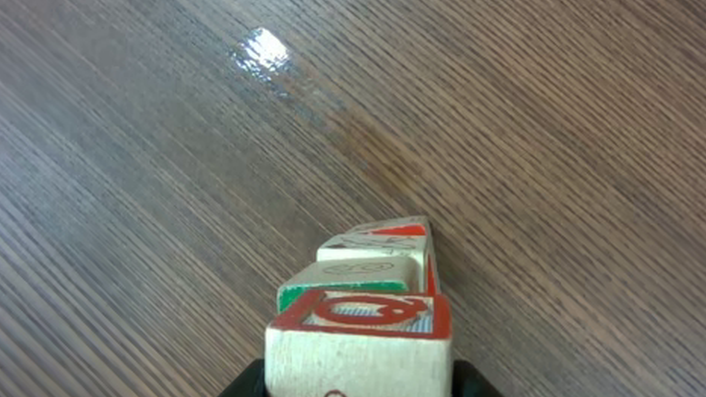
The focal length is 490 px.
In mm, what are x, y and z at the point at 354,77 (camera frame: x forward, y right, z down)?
(193, 1, -47)

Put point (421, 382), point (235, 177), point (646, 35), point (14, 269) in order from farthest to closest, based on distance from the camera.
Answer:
point (14, 269), point (235, 177), point (646, 35), point (421, 382)

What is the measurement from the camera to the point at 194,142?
0.208 meters

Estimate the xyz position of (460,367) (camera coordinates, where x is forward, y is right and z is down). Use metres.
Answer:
(0.086, 0.019, 0.030)

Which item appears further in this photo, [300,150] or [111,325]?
[111,325]

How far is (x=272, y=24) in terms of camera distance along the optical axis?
19.8cm

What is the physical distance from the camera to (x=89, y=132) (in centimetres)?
21.7

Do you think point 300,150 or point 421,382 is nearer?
point 421,382

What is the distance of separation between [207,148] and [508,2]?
0.433 feet

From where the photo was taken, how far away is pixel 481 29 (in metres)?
0.183

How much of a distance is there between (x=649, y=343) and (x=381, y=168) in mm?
120

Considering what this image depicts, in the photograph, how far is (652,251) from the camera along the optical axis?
6.92 inches

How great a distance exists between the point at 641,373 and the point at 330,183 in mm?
139

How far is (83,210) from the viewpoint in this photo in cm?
22.0

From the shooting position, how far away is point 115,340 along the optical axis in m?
0.222

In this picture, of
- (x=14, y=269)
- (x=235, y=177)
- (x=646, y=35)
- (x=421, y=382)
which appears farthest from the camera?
(x=14, y=269)

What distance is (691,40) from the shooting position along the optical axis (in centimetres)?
16.9

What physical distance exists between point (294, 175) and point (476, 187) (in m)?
0.073

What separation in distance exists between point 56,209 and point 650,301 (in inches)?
9.86

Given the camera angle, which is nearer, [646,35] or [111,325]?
[646,35]

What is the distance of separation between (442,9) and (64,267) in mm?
199

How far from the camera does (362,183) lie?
0.640ft

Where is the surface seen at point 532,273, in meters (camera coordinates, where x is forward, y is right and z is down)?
(0.185, 0.068, 0.029)
